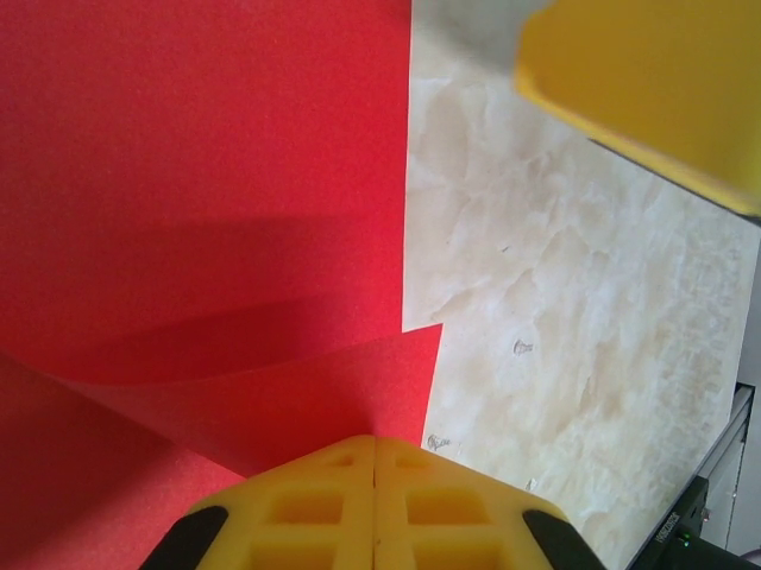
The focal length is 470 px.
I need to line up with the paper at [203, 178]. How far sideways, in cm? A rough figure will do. left: 3
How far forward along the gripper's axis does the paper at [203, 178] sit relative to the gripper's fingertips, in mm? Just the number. 22
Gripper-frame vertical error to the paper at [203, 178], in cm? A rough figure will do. up: 5
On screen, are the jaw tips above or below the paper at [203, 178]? below
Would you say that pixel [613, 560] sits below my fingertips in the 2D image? yes
